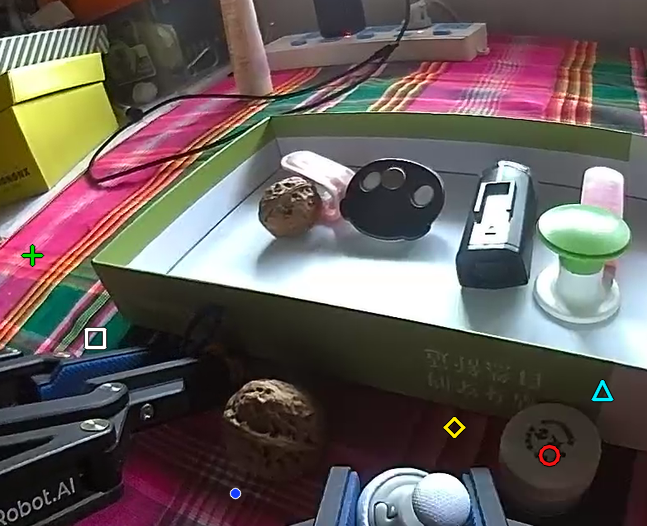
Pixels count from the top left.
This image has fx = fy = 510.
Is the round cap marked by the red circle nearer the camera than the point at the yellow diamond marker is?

yes

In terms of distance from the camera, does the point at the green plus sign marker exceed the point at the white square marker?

yes

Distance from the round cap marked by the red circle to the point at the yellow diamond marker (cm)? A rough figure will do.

4 cm

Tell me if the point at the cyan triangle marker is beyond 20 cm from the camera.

no

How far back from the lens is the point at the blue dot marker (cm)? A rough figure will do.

14 cm

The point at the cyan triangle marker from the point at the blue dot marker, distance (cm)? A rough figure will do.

11 cm

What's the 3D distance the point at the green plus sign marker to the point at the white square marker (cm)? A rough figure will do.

16 cm

